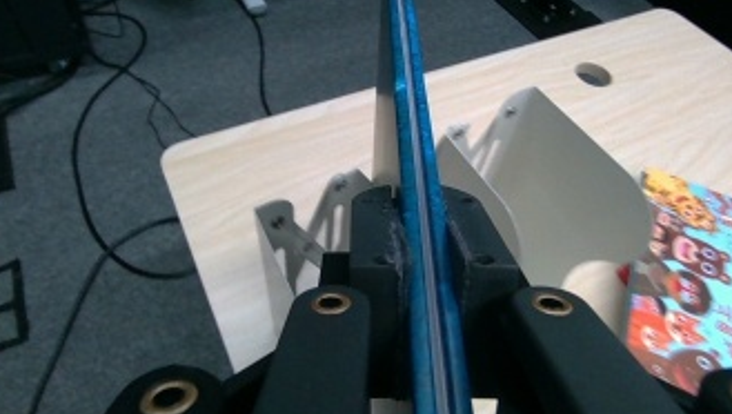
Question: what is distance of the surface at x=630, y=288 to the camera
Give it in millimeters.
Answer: 423 mm.

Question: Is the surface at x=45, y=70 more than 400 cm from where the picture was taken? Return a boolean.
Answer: False

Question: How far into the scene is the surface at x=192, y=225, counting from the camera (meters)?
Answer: 0.454 m.

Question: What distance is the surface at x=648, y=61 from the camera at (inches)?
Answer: 26.4 in.

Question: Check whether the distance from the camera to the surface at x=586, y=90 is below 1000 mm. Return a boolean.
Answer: True

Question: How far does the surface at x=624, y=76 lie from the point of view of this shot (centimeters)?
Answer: 64.6 cm.

